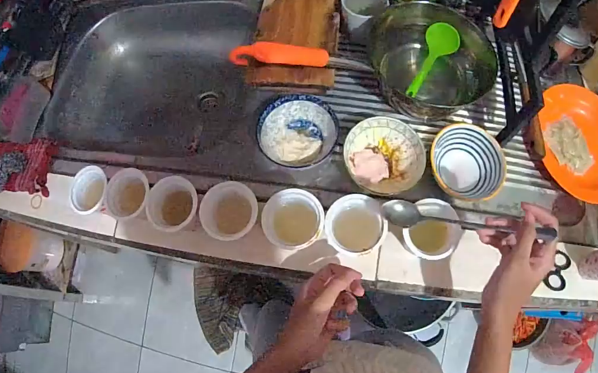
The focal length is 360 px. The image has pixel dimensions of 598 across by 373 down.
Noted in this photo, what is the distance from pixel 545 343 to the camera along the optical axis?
1098 mm

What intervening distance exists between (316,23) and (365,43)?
88mm

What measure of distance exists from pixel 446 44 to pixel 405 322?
0.851 meters

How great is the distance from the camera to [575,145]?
1.619ft

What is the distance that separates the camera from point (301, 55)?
414mm

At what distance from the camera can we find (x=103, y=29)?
729mm

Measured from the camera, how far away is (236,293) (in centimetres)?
130.3

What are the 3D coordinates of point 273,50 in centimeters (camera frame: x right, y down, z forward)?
(-2.9, -15.7, 39.9)

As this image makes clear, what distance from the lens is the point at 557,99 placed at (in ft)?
1.635

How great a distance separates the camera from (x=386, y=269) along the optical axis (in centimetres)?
47.0

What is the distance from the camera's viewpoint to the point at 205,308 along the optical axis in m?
1.330

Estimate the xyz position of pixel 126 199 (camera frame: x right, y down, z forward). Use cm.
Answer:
(-23.1, 1.5, 44.8)

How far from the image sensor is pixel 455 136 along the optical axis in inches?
19.21

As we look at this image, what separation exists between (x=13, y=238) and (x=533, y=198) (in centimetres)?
163.0

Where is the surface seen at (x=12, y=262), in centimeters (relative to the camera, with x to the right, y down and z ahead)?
(-111.4, 27.5, 106.0)

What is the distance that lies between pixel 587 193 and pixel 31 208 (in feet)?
3.269
